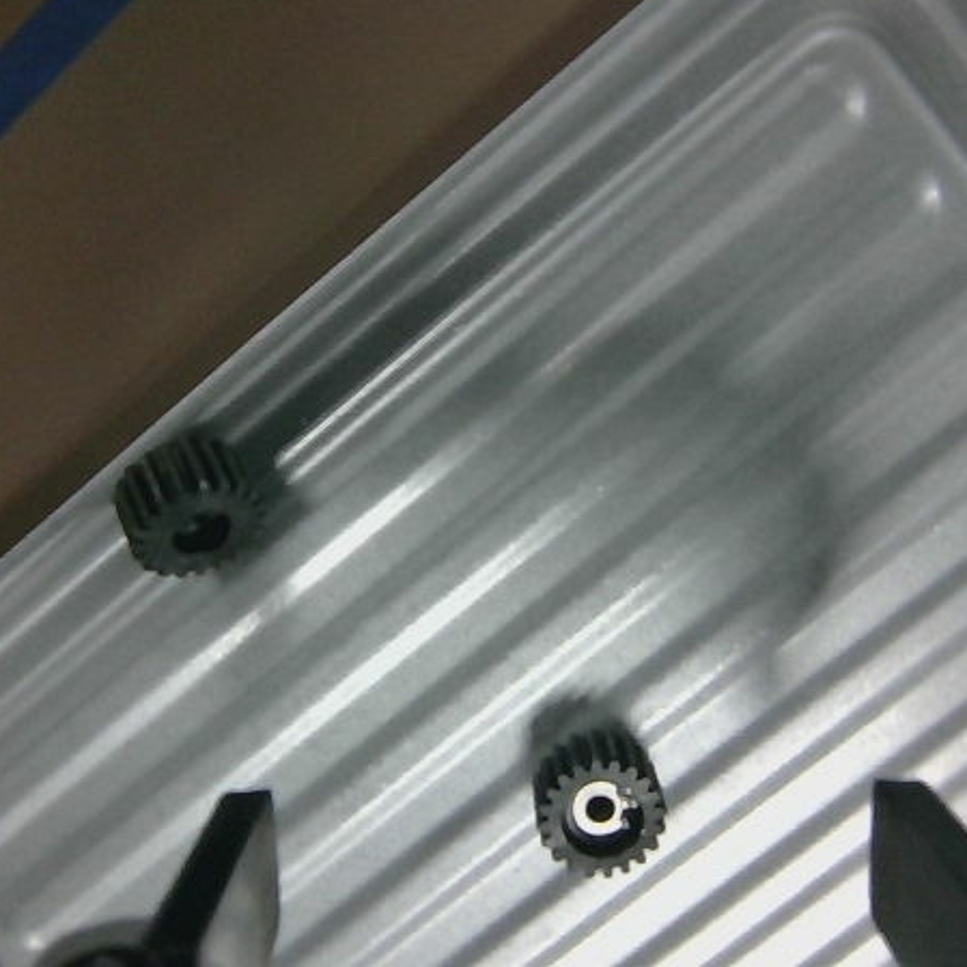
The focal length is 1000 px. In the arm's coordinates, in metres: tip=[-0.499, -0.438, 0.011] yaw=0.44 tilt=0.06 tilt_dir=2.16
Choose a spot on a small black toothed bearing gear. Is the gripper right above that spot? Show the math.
Small black toothed bearing gear: at (601, 804)
Where the gripper would land: (565, 797)
Gap right in the image ≈ 0.006 m
Gap up in the image ≈ -0.003 m
Image right, in the arm's axes = (cos(yaw), sin(yaw)) = (cos(0.44), sin(0.44)) = (0.905, 0.426)
Image up, in the arm's axes = (-sin(yaw), cos(yaw)) = (-0.426, 0.905)
Move = gap right × image right + gap up × image up = 0.006 × (0.905, 0.426) + (-0.003) × (-0.426, 0.905) = (0.007, 0.000) m
New position = tip + move = (-0.499, -0.438) + (0.007, 0.000) = (-0.492, -0.438) m
Distance to move = √(0.007² + 0.000²) = 0.007 m
Lined up (within 0.02 m)? 0.007 < 0.02, so yes
